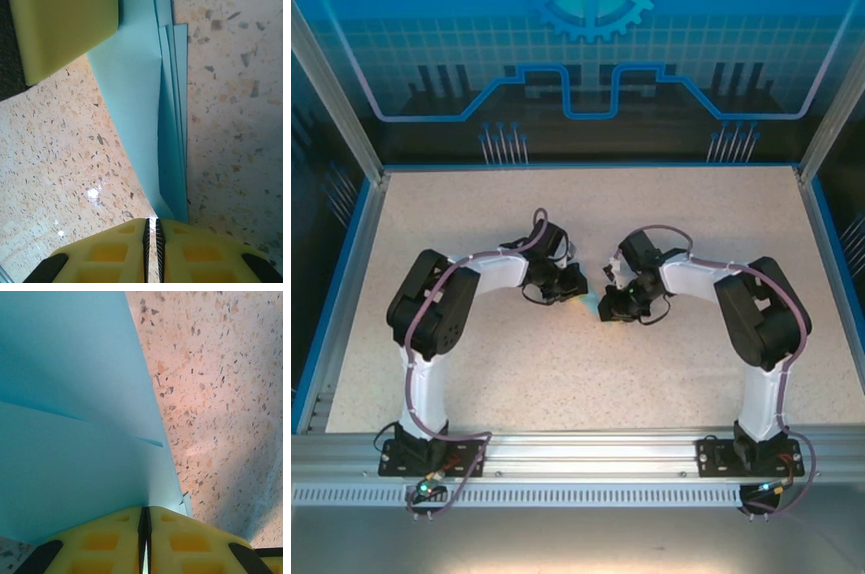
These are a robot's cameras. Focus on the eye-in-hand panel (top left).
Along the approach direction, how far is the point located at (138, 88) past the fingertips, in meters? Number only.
0.018
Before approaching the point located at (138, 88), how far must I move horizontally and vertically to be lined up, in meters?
0.006 to the left, 0.053 up
